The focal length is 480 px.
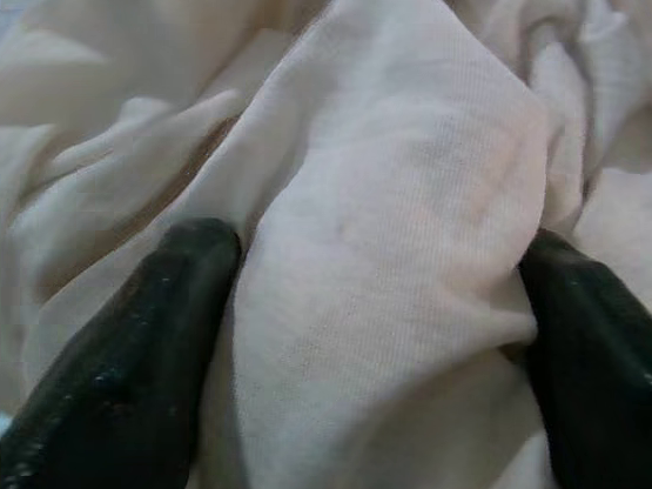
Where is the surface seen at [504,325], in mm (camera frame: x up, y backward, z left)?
(-12, -73, -27)

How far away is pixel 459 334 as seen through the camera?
0.069 m

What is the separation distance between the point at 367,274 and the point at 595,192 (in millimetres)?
59

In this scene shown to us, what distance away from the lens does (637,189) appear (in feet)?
0.323

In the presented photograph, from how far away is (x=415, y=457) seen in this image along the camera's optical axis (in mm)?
71

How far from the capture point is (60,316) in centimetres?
9.2

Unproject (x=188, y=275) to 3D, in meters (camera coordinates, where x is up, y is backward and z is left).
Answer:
(-0.005, -0.073, 0.021)

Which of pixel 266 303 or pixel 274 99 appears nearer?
pixel 266 303

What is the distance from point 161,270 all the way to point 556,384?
2.41 inches

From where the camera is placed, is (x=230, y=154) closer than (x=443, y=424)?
No

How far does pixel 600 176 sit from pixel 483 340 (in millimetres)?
54

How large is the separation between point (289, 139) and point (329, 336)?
45 mm

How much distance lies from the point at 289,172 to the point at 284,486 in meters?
0.052

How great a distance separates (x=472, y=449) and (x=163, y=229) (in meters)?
0.071

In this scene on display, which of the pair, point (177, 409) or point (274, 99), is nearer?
point (177, 409)

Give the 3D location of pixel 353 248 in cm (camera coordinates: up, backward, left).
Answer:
(-0.1, -7.6, -0.4)

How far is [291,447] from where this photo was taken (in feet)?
0.224

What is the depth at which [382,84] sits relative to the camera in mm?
93

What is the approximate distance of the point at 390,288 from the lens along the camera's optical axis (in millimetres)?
70

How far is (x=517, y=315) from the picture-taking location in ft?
0.243

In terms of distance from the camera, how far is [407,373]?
0.219 ft
